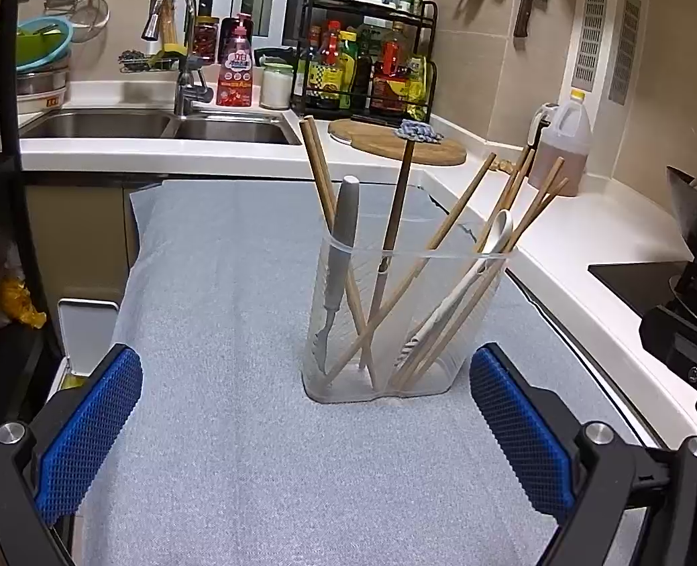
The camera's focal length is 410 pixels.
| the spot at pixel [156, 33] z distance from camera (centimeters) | 71.3 |
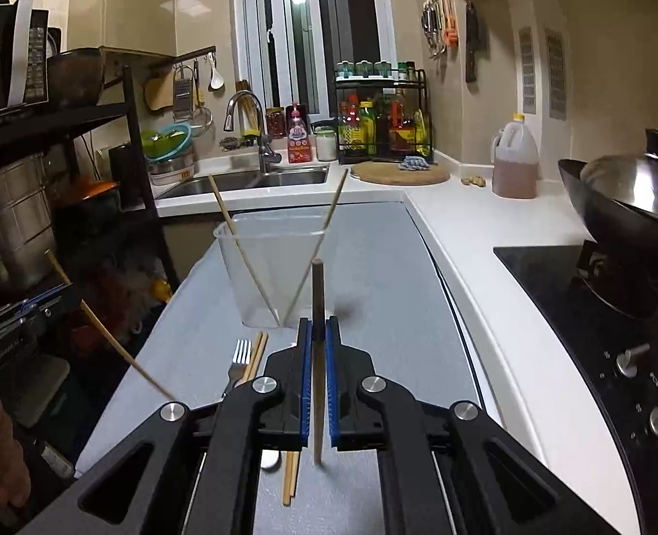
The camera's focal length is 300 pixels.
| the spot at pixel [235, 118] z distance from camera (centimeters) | 122.5 |
